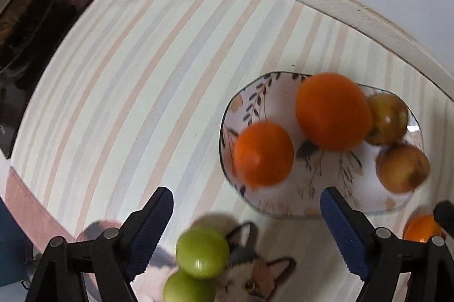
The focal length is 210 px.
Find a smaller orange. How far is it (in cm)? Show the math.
Location: (263, 153)
Edge pixels: (255, 122), (270, 186)
Size in pixels = sqrt((270 - 255)**2 + (186 - 122)**2) = 66 px
Actual size ~ 5.9 cm
Depth = focal length * actual size / size in pixels = 210 * 5.9 / 66 = 18.8 cm
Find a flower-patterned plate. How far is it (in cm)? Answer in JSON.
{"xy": [320, 175], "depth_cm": 23.2}
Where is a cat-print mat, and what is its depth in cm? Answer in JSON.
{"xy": [255, 270], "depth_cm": 21.1}
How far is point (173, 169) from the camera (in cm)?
23.2
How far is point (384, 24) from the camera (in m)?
0.254
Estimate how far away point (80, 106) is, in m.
0.240
